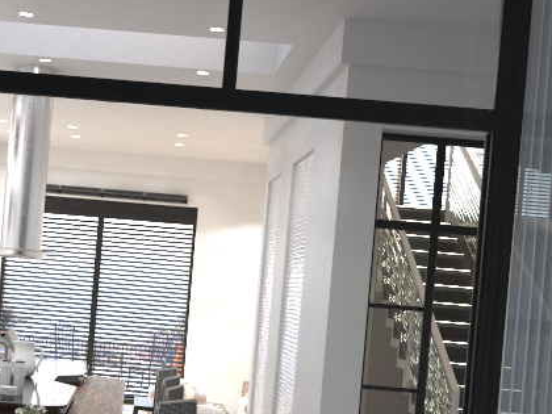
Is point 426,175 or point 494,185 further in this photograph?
point 426,175

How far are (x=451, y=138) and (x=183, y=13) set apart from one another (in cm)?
474

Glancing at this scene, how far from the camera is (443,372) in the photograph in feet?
29.1

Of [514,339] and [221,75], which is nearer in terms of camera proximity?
[514,339]

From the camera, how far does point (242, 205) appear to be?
615 inches

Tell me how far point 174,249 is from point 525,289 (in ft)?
43.3

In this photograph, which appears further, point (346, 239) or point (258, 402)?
point (258, 402)

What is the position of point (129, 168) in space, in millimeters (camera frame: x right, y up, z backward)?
(-1940, 509, -15417)

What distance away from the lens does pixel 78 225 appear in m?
15.5

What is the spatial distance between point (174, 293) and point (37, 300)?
185cm

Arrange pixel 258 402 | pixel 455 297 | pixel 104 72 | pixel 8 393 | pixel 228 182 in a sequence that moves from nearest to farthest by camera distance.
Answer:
pixel 104 72
pixel 8 393
pixel 258 402
pixel 455 297
pixel 228 182

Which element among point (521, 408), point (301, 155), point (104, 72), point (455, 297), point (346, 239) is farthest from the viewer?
point (455, 297)

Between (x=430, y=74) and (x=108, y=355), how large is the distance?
13.1 metres

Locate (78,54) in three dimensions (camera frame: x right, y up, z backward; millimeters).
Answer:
(-505, 390, -2971)

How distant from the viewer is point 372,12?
3.07 meters

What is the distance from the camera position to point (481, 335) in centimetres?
304

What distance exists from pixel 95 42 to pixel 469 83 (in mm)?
960

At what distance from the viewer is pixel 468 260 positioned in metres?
16.3

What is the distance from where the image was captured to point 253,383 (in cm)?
1116

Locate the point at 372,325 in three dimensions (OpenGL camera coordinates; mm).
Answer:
(601, -747, -7438)

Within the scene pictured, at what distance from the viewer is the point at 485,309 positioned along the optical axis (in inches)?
120

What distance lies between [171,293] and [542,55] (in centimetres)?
1299

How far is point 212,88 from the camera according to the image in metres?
3.00
